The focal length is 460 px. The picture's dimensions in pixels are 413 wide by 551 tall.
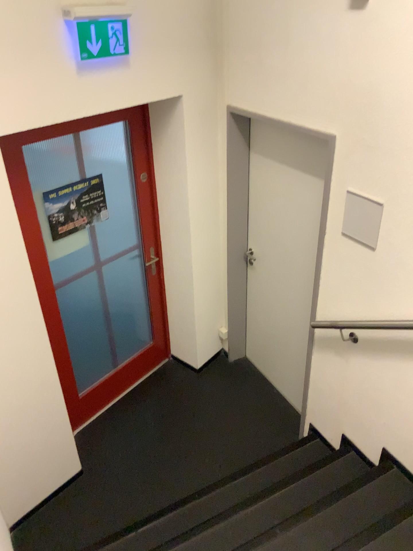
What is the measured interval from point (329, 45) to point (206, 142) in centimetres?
112

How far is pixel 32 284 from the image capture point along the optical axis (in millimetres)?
2213

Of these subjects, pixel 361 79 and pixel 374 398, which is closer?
pixel 361 79

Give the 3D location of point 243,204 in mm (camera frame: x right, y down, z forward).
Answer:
(258, -447, 3145)

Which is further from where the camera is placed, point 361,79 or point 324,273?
point 324,273

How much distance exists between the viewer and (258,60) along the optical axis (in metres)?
2.43

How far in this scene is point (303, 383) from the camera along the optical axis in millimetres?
2822

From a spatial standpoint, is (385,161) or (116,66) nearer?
(385,161)

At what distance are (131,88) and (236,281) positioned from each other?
1.65 meters

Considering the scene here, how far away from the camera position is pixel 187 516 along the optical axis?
2.46m

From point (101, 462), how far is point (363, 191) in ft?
7.61

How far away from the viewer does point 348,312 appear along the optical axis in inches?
90.8

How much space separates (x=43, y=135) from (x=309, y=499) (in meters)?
2.17

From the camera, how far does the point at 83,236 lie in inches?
114

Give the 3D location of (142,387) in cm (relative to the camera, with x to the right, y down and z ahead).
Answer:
(-50, 92, 356)

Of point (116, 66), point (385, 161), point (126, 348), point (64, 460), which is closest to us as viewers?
point (385, 161)

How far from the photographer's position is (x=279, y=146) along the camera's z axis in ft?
8.85

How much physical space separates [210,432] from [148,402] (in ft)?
1.82

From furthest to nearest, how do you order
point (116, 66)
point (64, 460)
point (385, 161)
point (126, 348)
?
point (126, 348), point (64, 460), point (116, 66), point (385, 161)

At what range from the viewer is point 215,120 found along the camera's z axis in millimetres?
2896

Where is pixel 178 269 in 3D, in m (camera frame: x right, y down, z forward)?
(-0.20, 0.00, 3.31)

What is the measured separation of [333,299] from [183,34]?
5.46 ft

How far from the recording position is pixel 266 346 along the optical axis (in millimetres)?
3461
